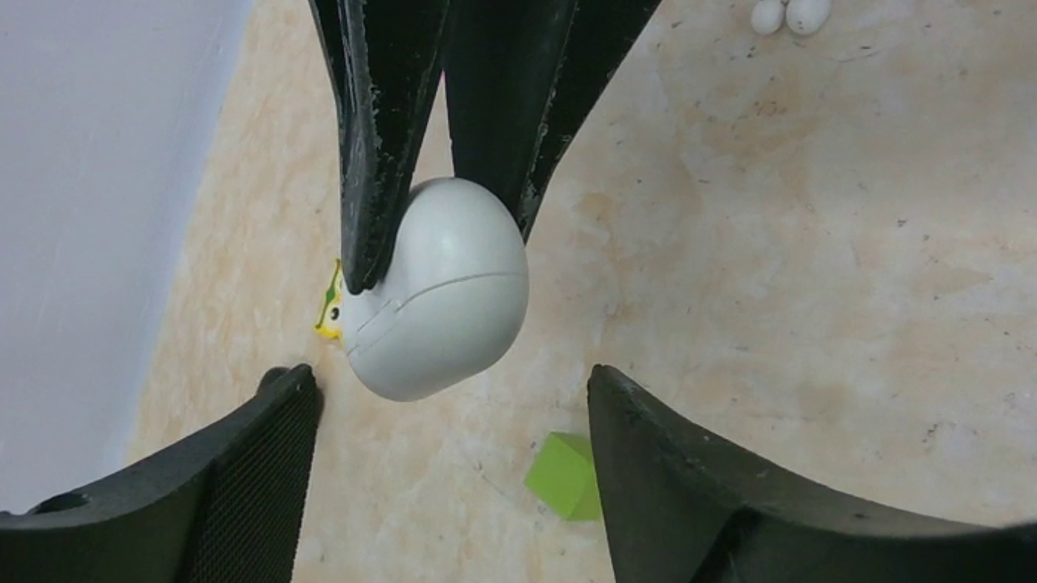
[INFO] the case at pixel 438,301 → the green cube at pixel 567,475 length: 16 centimetres
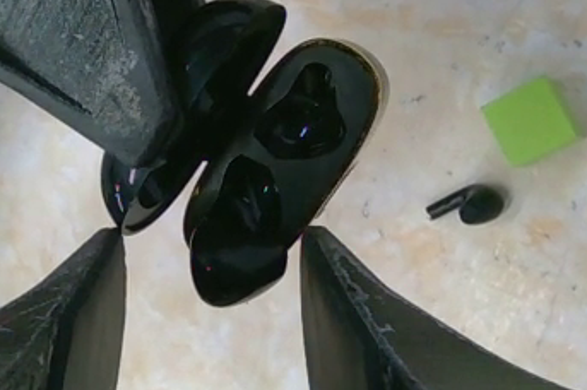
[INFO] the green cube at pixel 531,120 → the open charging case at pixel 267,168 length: 15 centimetres
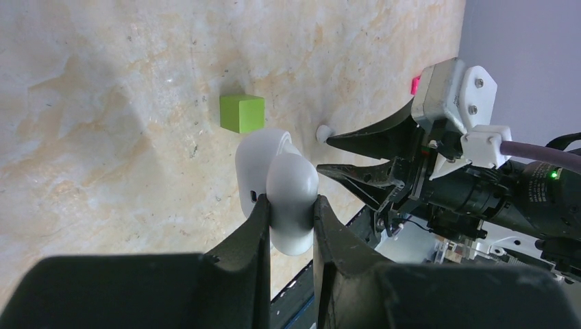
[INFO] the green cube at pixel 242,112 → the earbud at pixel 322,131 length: 14 centimetres
